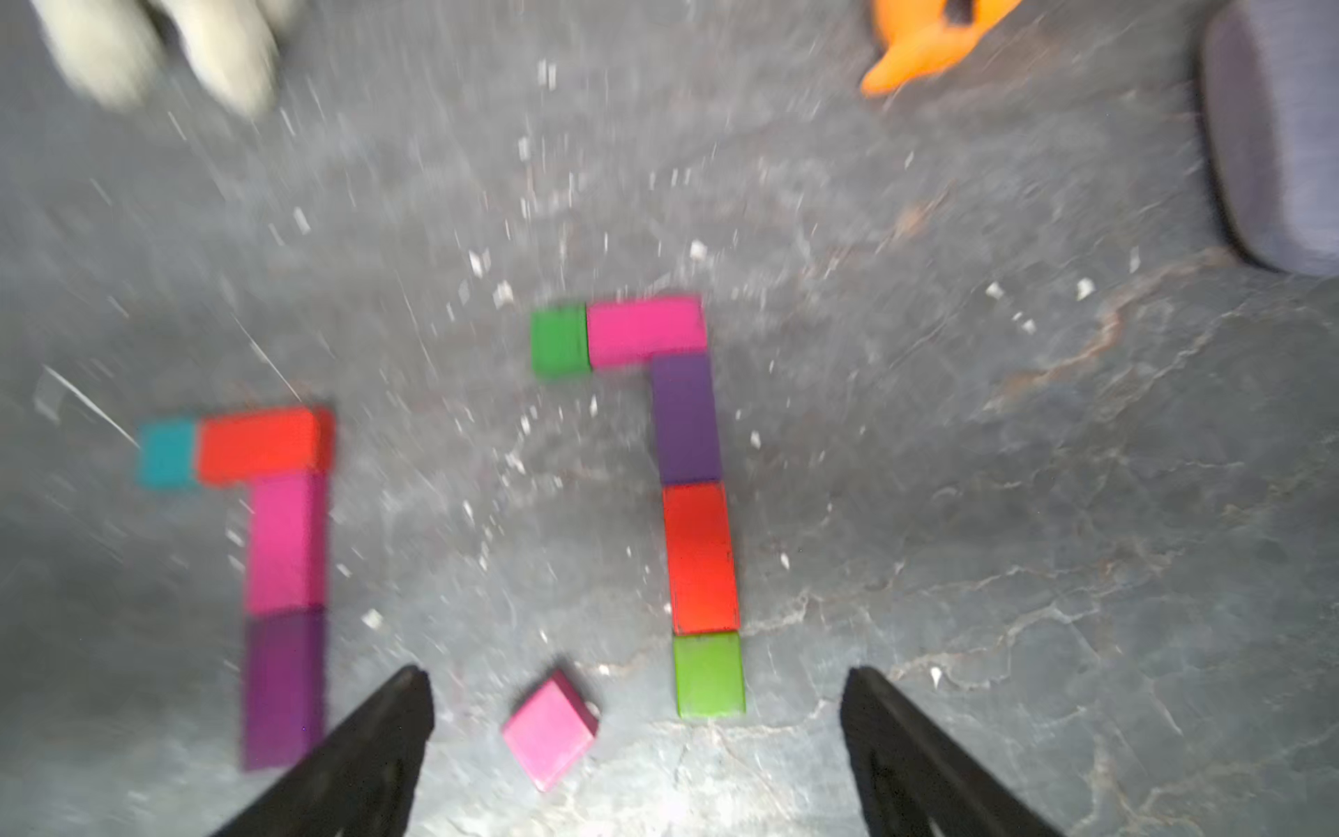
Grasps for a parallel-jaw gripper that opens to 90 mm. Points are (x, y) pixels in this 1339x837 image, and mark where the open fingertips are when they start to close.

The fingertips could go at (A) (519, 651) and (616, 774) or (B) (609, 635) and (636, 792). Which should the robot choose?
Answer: A

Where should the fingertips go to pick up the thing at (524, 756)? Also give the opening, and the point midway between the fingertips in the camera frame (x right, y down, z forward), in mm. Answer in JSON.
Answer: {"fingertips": [[506, 769], [598, 680]], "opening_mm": 53, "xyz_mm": [-42, 129, 213]}

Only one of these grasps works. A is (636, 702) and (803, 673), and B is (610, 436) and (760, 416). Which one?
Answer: B

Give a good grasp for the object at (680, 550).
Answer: [[640, 494], [743, 483]]

